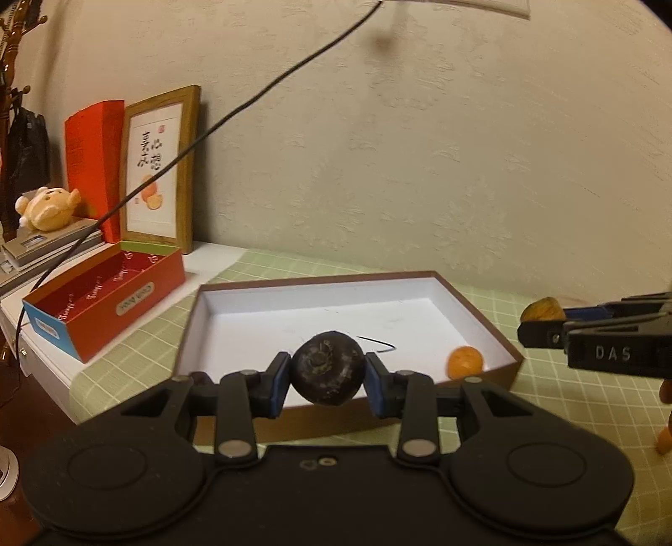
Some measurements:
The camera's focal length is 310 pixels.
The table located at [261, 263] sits 55.1 cm from the camera.
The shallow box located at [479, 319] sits 34.0 cm from the camera.
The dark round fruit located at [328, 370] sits 12.9 cm from the camera.
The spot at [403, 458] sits 5.8 cm from the camera.
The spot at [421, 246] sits 52.7 cm from the camera.
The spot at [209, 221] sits 64.9 cm from the camera.
